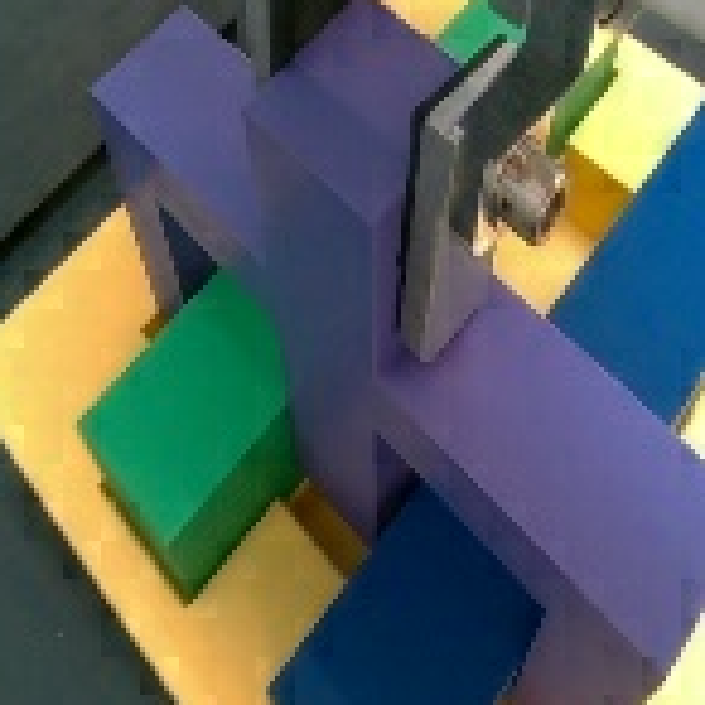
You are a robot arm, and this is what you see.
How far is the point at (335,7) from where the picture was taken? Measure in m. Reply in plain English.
The point at (335,7) appears at a camera distance of 0.139 m.
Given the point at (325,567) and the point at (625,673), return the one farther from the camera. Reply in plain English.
Looking at the point at (325,567) and the point at (625,673), the one further back is the point at (325,567).
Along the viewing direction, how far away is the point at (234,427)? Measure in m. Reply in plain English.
In camera coordinates, the point at (234,427) has a depth of 0.187 m.
